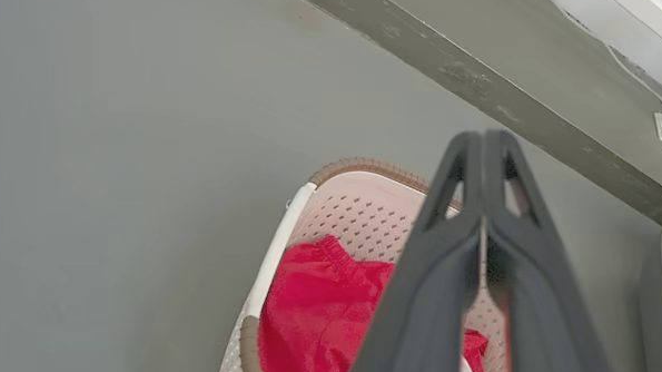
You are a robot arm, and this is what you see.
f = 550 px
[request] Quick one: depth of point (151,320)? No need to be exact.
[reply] 50 cm
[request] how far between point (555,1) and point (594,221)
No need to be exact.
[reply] 44 cm
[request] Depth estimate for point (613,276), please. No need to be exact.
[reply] 75 cm
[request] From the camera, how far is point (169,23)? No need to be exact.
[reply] 64 cm
